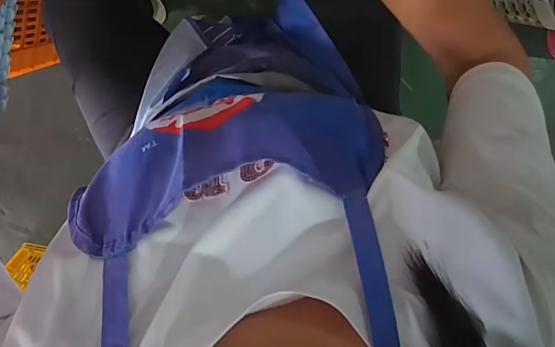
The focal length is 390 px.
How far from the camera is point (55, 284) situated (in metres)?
0.186

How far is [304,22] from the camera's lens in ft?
1.650

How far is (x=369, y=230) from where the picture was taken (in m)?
0.215

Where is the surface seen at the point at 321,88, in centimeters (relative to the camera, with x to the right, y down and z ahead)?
(5.3, -9.4, 43.1)

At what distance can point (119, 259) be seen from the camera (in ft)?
0.678

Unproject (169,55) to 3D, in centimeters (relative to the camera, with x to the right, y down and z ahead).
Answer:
(-15.0, -17.1, 52.2)

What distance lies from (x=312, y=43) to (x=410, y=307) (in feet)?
1.260

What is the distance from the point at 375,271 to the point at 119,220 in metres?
0.155

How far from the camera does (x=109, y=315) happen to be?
0.184 m

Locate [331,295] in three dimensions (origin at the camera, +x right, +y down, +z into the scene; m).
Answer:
(0.032, 0.063, 0.199)

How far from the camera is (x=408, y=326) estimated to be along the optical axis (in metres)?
0.182

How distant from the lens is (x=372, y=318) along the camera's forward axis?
0.597 ft

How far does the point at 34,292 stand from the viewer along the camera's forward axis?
0.180 meters

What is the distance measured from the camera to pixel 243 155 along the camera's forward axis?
211 mm
